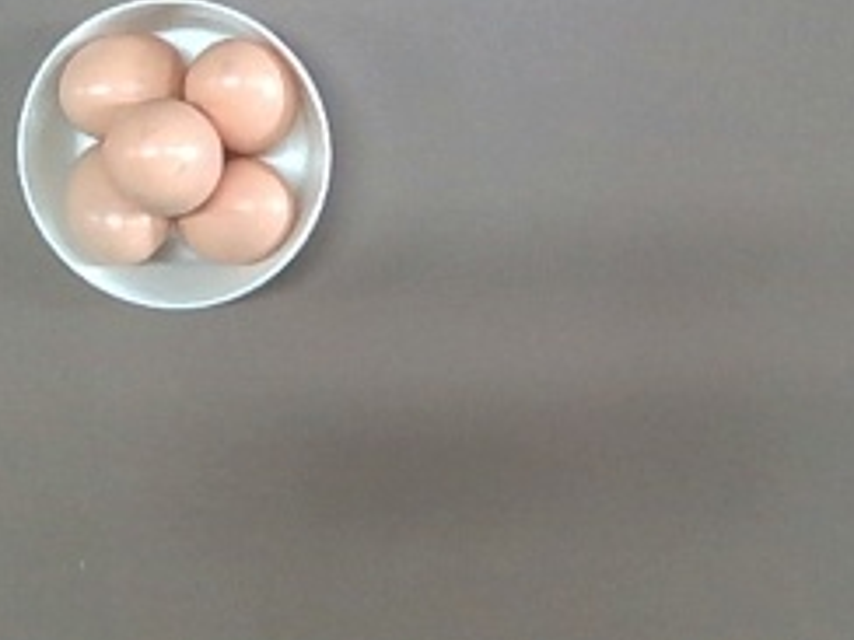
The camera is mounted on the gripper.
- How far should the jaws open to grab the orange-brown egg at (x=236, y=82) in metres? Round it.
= 0.04
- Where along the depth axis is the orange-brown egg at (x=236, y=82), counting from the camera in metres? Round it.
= 0.51
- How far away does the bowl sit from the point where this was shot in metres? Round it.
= 0.53
